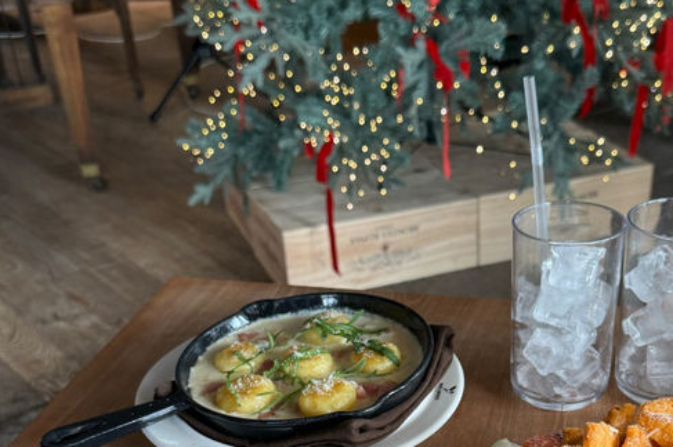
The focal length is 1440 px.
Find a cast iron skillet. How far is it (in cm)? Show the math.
Pixel: (235, 424)
Endpoints: (42, 443), (426, 324)
Size in pixels = √((426 − 42)² + (443 − 324)²) = 402 px
Actual size ≈ 22.2 cm
Depth = focal length × actual size / size in pixels = 1440 × 22.2 / 402 = 79.5 cm
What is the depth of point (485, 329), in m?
0.948
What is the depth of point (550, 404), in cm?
85.3
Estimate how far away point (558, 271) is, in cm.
81.2
